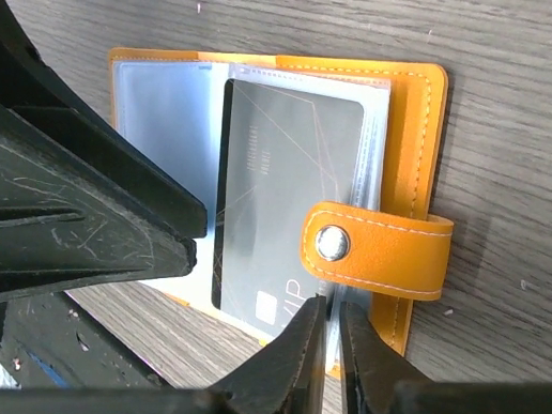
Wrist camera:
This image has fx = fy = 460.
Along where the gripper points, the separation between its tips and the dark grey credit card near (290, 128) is 40 millimeters.
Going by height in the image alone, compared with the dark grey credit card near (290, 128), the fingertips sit lower.
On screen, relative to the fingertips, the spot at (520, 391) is lower.
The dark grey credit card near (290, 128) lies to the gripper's left.
